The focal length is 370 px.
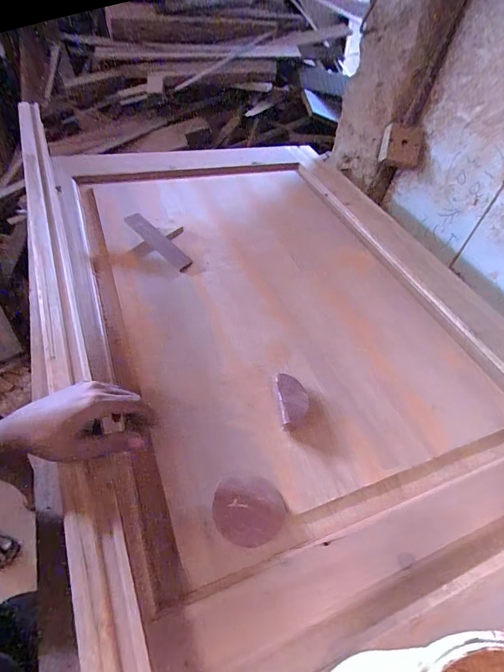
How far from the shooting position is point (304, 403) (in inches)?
20.29

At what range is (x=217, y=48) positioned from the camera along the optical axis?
1194 mm

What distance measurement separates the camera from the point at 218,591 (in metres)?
0.369

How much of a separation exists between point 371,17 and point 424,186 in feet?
1.480

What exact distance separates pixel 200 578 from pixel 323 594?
12.8cm

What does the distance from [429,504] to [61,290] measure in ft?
1.966

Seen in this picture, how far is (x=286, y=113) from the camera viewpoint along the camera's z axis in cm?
159.9

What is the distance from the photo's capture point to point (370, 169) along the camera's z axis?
3.730 feet

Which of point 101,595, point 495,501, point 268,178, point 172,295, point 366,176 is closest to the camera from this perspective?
point 101,595

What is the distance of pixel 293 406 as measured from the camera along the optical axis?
511mm

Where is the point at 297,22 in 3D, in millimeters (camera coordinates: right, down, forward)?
(221, -1530, 1792)

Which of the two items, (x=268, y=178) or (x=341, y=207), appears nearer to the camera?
(x=341, y=207)

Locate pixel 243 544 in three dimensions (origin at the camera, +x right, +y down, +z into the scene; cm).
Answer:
(-0.9, 22.5, 39.7)

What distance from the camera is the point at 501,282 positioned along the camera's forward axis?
0.911 meters

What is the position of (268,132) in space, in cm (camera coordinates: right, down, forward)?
(7.2, -88.6, 159.9)

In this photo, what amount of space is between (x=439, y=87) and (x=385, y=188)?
284mm

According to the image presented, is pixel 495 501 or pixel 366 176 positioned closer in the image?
pixel 495 501

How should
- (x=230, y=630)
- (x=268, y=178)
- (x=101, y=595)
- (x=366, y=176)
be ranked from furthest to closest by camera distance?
(x=366, y=176) → (x=268, y=178) → (x=230, y=630) → (x=101, y=595)

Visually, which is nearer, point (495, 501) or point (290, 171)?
point (495, 501)

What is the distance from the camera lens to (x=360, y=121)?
3.695 feet

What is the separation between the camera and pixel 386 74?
39.48 inches

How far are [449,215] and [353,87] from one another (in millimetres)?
446

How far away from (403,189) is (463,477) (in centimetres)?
89.1
